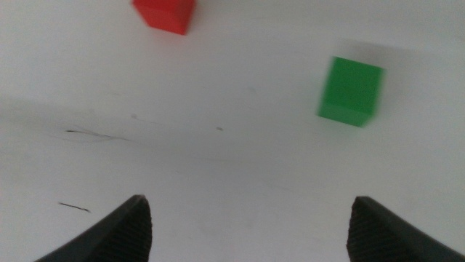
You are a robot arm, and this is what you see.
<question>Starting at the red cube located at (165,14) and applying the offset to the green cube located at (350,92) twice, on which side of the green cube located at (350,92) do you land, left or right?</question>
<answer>right</answer>
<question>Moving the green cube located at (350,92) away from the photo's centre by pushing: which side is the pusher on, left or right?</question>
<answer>left</answer>
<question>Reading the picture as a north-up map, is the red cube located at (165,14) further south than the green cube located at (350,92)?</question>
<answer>no</answer>
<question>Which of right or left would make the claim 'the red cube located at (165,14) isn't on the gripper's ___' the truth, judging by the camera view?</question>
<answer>right</answer>
